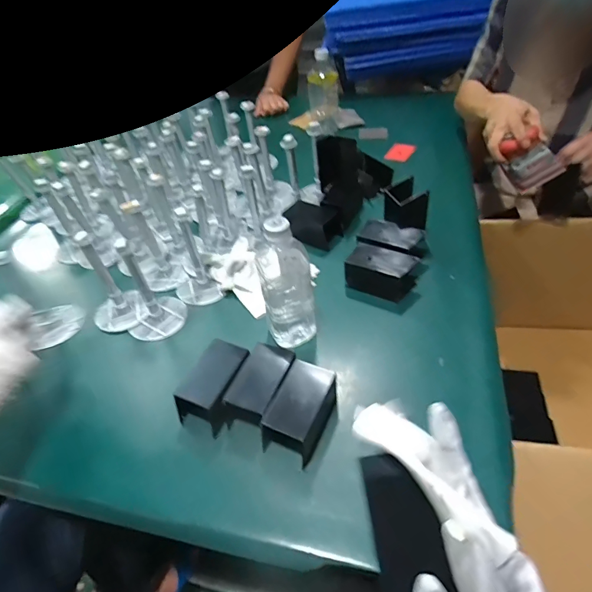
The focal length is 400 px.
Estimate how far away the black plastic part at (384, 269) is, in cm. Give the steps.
Opposite edges: (345, 262), (416, 283)
Physical size ~ 11.9 cm
Apparent size = sqrt((416 - 345)**2 + (283 - 262)**2) = 74 px
Depth = focal length * physical size / apparent size = 400 * 11.9 / 74 = 64.3 cm
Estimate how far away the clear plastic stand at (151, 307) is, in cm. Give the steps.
Opposite edges: (125, 240), (142, 341)
Physical size ~ 15.6 cm
Apparent size = sqrt((142 - 125)**2 + (341 - 240)**2) = 102 px
Depth = focal length * physical size / apparent size = 400 * 15.6 / 102 = 61.2 cm
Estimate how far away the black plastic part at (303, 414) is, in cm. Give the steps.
Opposite edges: (307, 362), (264, 448)
Physical size ~ 11.4 cm
Apparent size = sqrt((307 - 264)**2 + (448 - 362)**2) = 96 px
Depth = focal length * physical size / apparent size = 400 * 11.4 / 96 = 47.5 cm
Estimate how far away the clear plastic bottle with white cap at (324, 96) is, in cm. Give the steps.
Opposite edges: (322, 47), (322, 134)
Physical size ~ 22.9 cm
Apparent size = 134 - 47 = 87 px
Depth = focal length * physical size / apparent size = 400 * 22.9 / 87 = 105.3 cm
